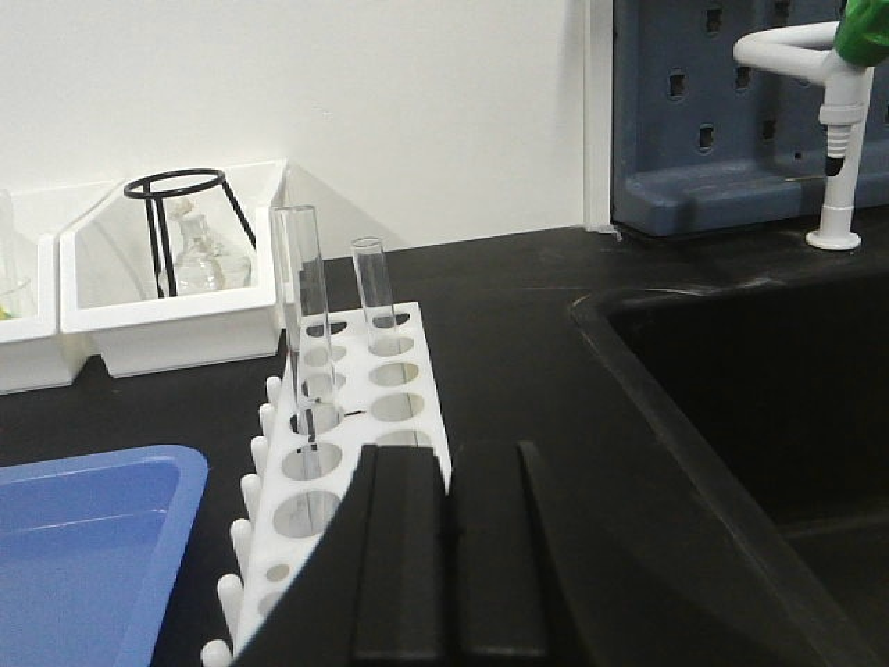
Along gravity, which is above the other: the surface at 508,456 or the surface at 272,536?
surface at 508,456

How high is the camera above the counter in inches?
10

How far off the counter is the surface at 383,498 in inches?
7

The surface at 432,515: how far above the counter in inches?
7

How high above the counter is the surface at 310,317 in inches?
5

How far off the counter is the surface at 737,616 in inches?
0

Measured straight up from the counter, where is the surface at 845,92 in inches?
7

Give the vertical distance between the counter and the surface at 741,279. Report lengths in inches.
0

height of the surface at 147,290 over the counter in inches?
1

